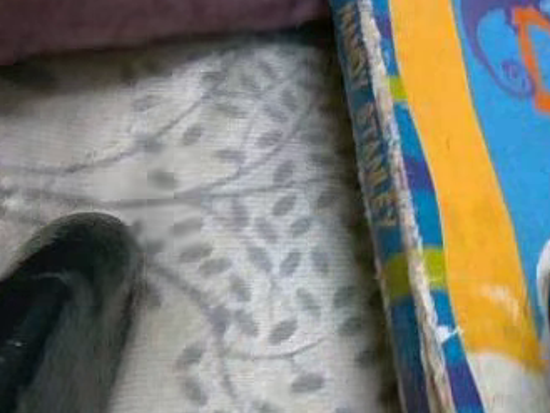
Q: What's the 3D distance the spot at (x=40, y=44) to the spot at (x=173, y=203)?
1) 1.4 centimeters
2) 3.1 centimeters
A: 2) 3.1 centimeters
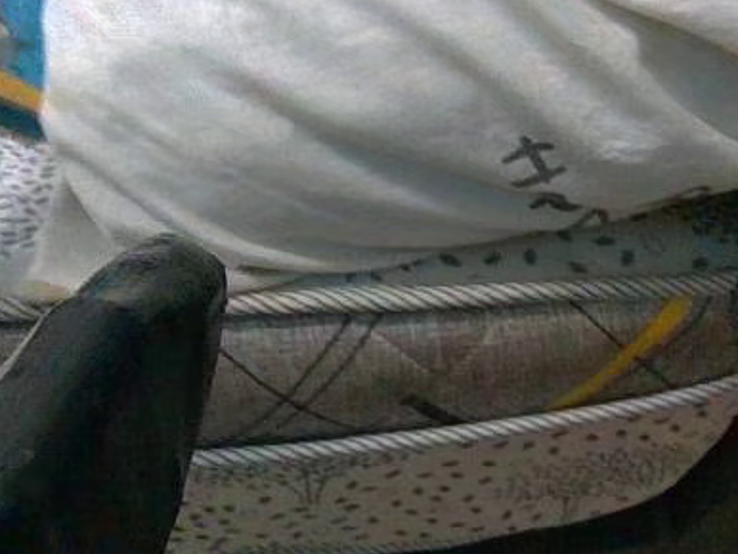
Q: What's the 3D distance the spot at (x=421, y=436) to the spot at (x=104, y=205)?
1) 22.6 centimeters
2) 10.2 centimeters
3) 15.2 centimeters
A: 3) 15.2 centimeters
